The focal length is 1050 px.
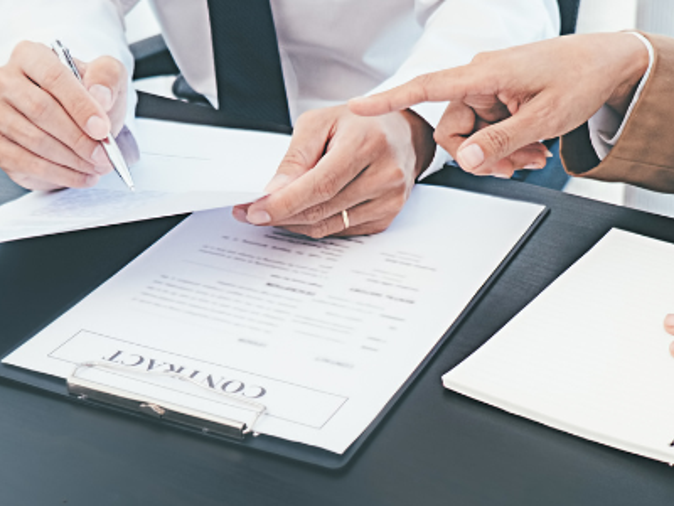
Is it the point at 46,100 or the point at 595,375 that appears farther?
the point at 46,100

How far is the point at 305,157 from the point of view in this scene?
100cm

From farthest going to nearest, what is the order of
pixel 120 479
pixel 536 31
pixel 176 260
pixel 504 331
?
pixel 536 31 → pixel 176 260 → pixel 504 331 → pixel 120 479

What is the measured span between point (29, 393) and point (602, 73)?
603 millimetres

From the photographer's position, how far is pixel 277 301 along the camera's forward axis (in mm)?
852

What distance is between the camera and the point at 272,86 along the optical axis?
1.53 metres

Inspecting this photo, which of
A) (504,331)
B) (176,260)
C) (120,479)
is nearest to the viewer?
(120,479)

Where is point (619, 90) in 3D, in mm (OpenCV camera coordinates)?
(273, -158, 1027)

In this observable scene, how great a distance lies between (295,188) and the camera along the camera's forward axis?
93cm

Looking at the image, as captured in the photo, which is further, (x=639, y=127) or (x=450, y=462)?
(x=639, y=127)

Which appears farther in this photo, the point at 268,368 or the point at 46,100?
the point at 46,100

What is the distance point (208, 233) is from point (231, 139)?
20cm

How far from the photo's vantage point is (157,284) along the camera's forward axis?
0.88 meters

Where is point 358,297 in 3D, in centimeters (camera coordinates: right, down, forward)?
(2, 4, 86)

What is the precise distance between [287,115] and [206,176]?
1.76 ft

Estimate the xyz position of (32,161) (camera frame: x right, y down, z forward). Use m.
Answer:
(-0.31, -0.09, 1.04)

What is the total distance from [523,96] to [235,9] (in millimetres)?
595

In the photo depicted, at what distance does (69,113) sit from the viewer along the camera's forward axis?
1.05m

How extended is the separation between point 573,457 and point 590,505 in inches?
1.8

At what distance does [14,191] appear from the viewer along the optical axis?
1090mm

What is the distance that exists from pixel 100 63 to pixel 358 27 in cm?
55

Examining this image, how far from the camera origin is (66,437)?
2.26 feet

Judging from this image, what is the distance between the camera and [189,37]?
1671 millimetres
